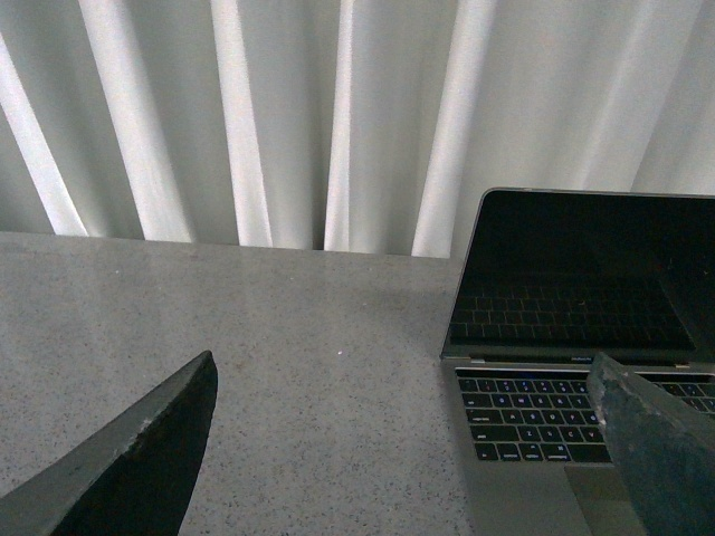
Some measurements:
Between the point at x=292, y=410 and the point at x=111, y=38, the one closer to the camera is the point at x=292, y=410.
From the camera's viewpoint, the closer of the point at x=397, y=152 and the point at x=671, y=352 is the point at x=671, y=352.
The depth of the point at x=657, y=338 is 45.5 cm.
The distance from the camera to the point at x=242, y=329 is 50.2 cm.
Measured from the camera, the point at x=323, y=371 is 45.4 cm away.
